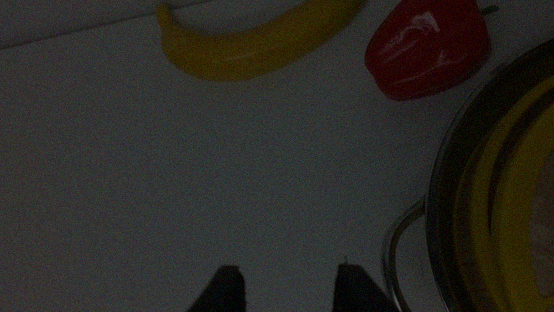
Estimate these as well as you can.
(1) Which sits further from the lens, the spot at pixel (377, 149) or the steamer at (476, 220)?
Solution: spot at pixel (377, 149)
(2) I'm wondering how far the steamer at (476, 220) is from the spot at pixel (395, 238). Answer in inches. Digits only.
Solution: 2.0
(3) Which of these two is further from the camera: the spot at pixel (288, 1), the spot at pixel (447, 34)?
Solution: spot at pixel (288, 1)
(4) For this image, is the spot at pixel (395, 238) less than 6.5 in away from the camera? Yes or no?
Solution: No
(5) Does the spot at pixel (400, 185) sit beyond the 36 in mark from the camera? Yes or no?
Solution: No
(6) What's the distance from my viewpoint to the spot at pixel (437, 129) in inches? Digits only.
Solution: 16.4
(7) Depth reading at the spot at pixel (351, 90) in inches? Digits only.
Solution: 17.1
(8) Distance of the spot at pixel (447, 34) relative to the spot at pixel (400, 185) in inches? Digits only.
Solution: 4.6
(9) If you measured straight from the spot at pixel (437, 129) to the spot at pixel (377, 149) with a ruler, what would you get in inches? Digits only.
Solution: 1.9
